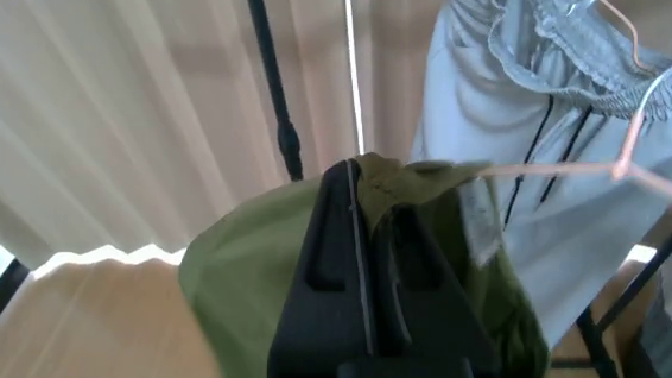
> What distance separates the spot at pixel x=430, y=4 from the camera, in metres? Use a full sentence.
Along the camera's viewing axis, the spot at pixel x=430, y=4 is 0.744m out.
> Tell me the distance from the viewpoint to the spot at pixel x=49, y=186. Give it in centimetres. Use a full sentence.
The estimated depth of the spot at pixel x=49, y=186 from the camera is 124.4cm.
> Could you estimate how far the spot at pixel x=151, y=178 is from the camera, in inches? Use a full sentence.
From the viewpoint of this photo, the spot at pixel x=151, y=178 is 46.2in away.
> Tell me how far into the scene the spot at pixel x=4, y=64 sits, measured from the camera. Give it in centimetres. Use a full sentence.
Along the camera's viewing axis, the spot at pixel x=4, y=64 is 90.2cm out.
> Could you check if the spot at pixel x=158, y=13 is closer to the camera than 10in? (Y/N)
N
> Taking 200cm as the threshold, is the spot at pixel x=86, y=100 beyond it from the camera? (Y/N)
N
